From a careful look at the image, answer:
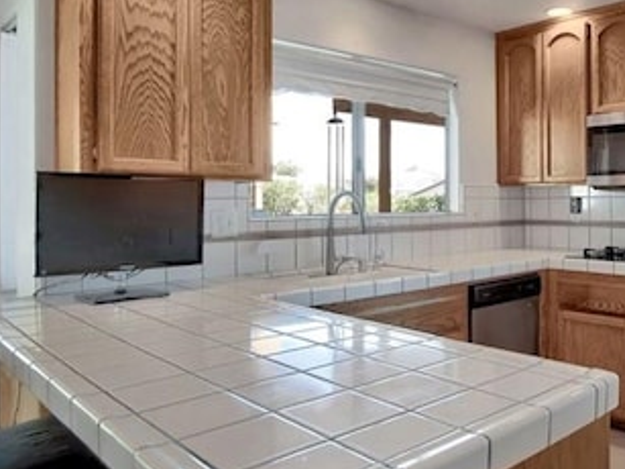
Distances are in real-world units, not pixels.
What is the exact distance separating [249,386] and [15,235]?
192 centimetres

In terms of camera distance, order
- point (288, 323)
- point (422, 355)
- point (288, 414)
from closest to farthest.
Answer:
1. point (288, 414)
2. point (422, 355)
3. point (288, 323)

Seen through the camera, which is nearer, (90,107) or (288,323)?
(288,323)

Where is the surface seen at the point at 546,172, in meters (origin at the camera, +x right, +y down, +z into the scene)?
(1.46, -0.39, 3.51)

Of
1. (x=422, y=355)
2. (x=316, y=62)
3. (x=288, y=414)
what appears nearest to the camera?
(x=288, y=414)

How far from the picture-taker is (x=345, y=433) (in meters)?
0.92

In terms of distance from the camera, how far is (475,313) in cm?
283

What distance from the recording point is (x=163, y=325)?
181 cm

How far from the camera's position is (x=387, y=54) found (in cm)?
331

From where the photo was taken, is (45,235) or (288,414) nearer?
(288,414)

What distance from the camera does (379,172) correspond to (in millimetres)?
3508

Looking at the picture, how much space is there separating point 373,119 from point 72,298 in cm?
186

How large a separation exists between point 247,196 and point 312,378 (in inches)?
69.5

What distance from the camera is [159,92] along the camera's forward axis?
2.24 meters

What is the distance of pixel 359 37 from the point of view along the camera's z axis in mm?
3187

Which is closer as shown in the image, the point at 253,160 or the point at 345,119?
the point at 253,160

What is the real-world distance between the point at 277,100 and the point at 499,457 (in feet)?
8.02

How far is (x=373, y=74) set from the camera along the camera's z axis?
10.9 ft

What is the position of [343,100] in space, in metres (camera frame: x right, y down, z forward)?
(0.18, -0.73, 3.27)

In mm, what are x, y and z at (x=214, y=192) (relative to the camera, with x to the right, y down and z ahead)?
(-410, -194, 2813)

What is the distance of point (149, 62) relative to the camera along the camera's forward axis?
2.21 m

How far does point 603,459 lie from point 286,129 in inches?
91.1

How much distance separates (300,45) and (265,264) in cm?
109
